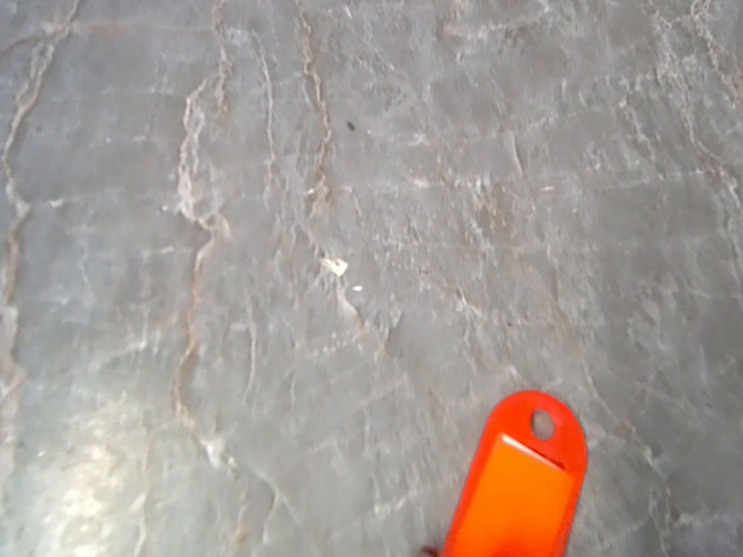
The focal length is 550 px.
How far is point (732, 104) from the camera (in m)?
0.154
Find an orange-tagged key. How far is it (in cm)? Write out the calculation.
Location: (510, 524)
Edge pixels: (454, 512), (565, 546)
Size in pixels = sqrt((565 - 454)^2 + (546 - 512)^2) = 116 px
Real size ≈ 2.1 cm
Depth = focal length * real size / size in pixels = 550 * 2.1 / 116 = 10.0 cm
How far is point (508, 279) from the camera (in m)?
0.128
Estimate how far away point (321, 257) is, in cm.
12.6
